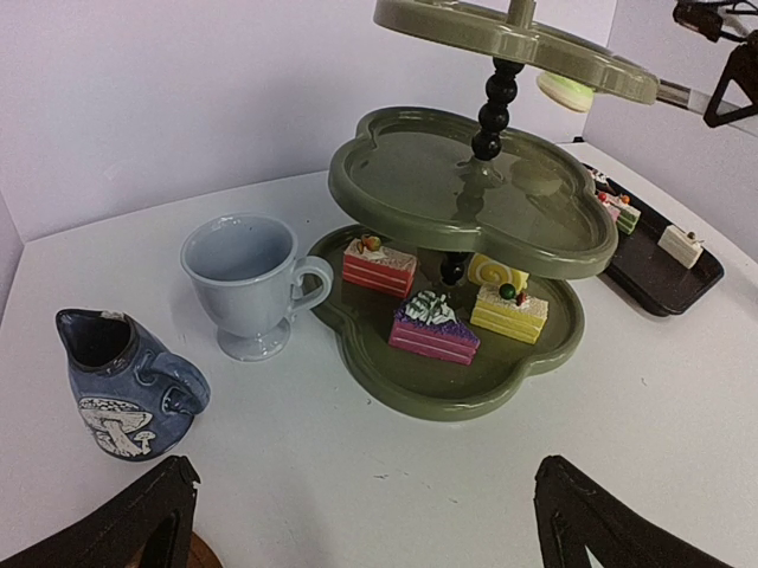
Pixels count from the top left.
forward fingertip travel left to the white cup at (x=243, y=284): 0.16 meters
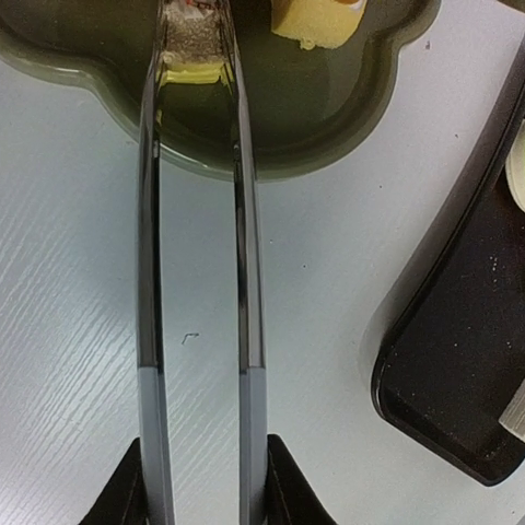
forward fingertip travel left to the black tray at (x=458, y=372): 0.10 meters
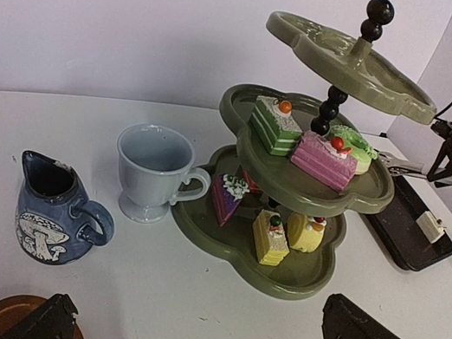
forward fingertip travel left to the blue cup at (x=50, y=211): 0.14 meters
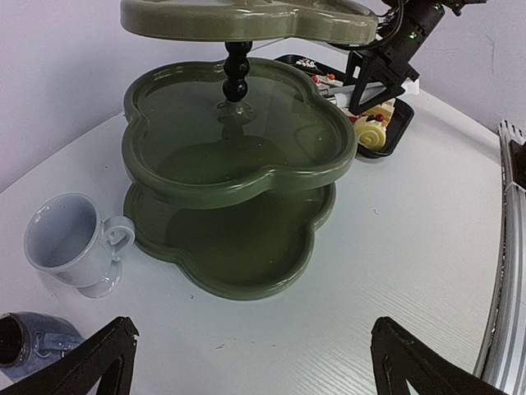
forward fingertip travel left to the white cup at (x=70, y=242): 0.15 meters
